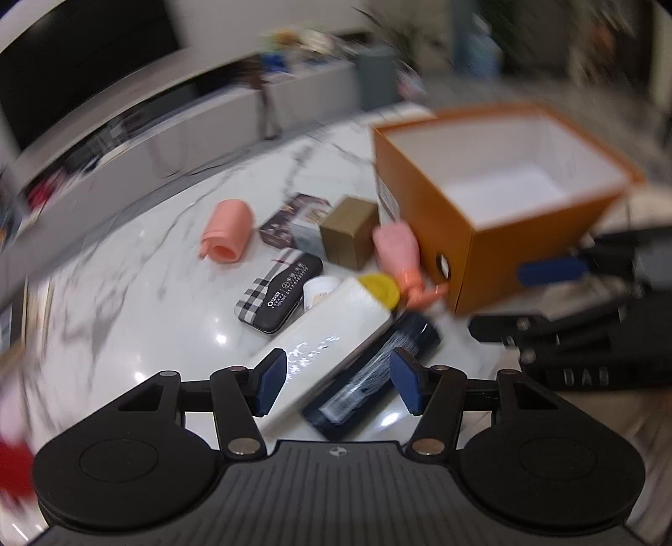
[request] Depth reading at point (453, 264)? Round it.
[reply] 10 in
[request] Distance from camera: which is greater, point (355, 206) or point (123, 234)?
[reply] point (123, 234)
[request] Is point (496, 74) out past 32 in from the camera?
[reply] yep
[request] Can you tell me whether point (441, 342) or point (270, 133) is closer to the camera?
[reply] point (441, 342)
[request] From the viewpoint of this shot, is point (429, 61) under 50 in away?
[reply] nope
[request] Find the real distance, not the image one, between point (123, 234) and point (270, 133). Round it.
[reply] 54 in
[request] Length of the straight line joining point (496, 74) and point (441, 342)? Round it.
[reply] 109 in
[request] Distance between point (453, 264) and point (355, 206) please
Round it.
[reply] 5 in
